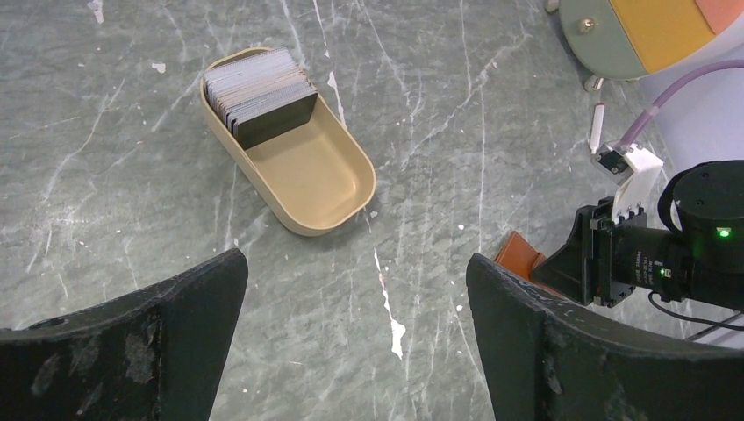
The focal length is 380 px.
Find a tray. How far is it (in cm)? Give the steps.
Position in the image: (308, 170)
Edges: (244, 173), (329, 108)
Apparent size = sqrt((329 - 244)^2 + (173 - 108)^2) = 107 px
Real size: about 10.8 cm
Distance = focal length * real size / apparent size = 380 * 10.8 / 107 = 38.4 cm
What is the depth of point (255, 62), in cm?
34.4
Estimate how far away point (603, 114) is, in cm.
62.4
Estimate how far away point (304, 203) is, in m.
0.38
